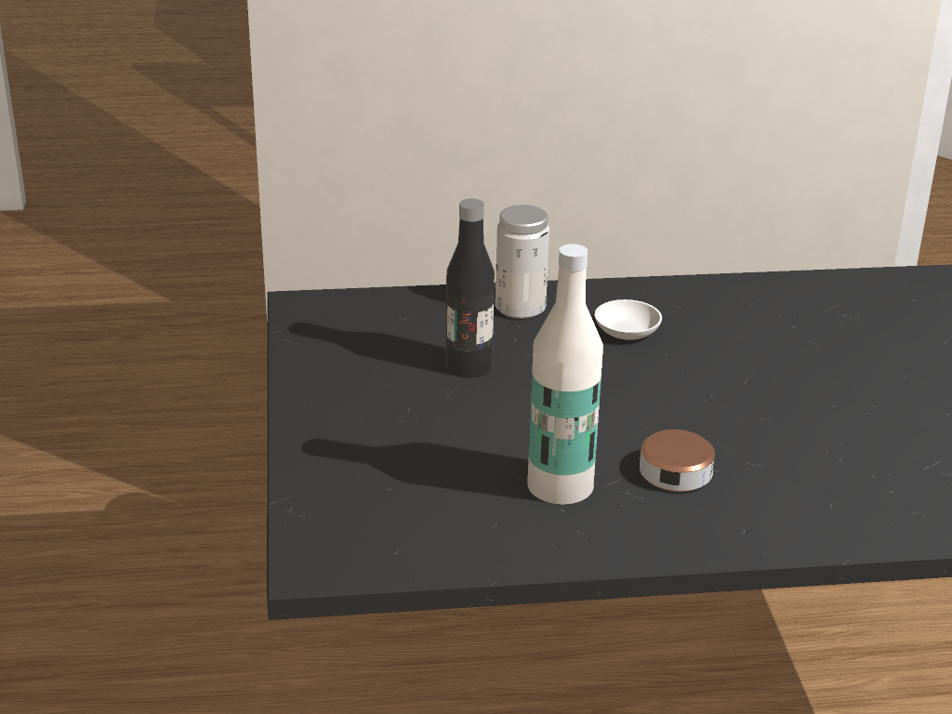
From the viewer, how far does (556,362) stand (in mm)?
1629

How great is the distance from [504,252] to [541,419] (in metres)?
0.419

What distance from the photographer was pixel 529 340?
80.12 inches

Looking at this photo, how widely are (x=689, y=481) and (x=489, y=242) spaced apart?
30.26 inches

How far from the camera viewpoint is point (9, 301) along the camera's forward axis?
11.060 ft

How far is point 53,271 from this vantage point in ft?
11.479

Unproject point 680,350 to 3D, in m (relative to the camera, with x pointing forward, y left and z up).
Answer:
(2.021, -0.270, 0.009)

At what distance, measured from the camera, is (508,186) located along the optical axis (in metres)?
2.350

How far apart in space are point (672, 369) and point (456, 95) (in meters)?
0.572

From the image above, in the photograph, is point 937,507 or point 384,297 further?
point 384,297

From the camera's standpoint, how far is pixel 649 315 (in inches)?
81.54

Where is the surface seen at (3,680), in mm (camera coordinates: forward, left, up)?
(2345, 726, -496)

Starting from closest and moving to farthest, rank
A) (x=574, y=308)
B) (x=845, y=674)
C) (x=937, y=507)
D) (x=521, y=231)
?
(x=574, y=308), (x=937, y=507), (x=521, y=231), (x=845, y=674)

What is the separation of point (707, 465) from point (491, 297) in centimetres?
35.8

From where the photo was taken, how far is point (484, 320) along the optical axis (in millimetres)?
1915

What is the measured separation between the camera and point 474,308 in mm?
1899

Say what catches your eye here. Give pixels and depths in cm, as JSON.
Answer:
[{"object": "jar", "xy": [522, 261], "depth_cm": 203.4}, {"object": "can", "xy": [677, 460], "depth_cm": 173.8}]
